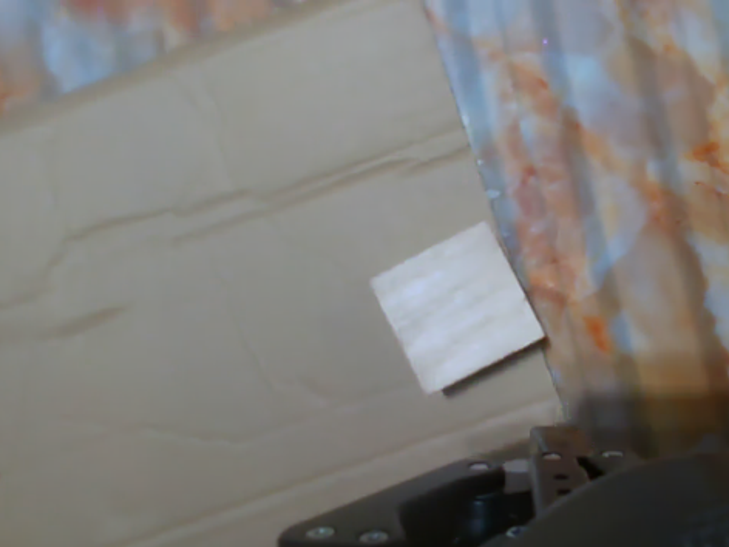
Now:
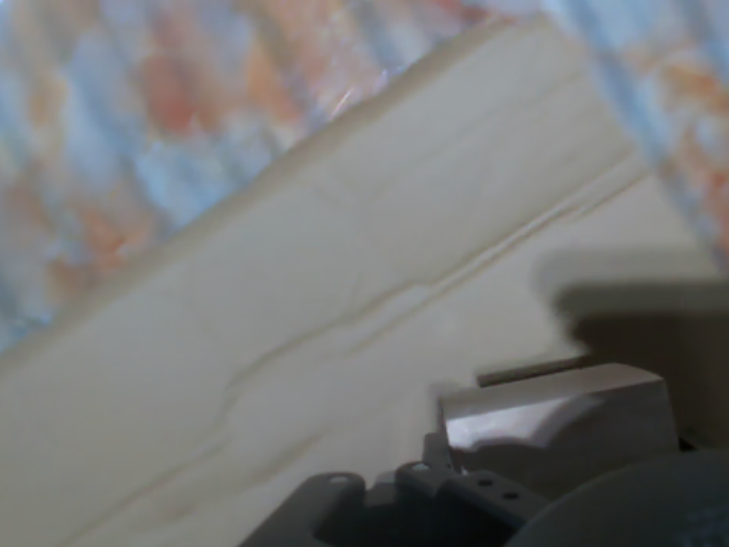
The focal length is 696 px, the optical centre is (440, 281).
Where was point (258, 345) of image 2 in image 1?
[99, 211]
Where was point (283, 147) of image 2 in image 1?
[168, 45]
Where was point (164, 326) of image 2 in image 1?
[23, 174]
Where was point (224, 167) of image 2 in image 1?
[114, 52]
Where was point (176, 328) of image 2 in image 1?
[33, 178]
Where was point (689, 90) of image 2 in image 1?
[524, 88]
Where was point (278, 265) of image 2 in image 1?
[135, 145]
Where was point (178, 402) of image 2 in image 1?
[16, 243]
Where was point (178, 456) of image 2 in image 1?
[3, 291]
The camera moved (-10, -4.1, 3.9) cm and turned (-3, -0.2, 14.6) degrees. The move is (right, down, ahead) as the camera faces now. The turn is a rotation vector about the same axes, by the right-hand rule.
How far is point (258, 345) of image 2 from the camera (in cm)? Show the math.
In image 1: (99, 211)
Lens distortion: small
Corrected for the turn = (99, 211) rotated by (3, 0.2, -14.6) degrees = (90, 263)
Disparity in x = 90 - 258 = -168 px
Pixels from centre = 90 - 440 = -350 px
Depth = (focal length × move right - pixels from centre × move ahead) / disparity = (696 × (-10) - (-350) × 3.9) / (-168) = (-6960 - (-1365)) / (-168) = -5595 / (-168) = 33.3 cm
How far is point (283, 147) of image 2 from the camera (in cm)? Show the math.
In image 1: (168, 45)
Lens distortion: small
Corrected for the turn = (168, 45) rotated by (3, 0.2, -14.6) degrees = (110, 82)
Disparity in x = 110 - 283 = -173 px
Pixels from centre = 110 - 440 = -330 px
Depth = (focal length × move right - pixels from centre × move ahead) / disparity = (696 × (-10) - (-330) × 3.9) / (-173) = (-6960 - (-1287)) / (-173) = -5673 / (-173) = 32.8 cm
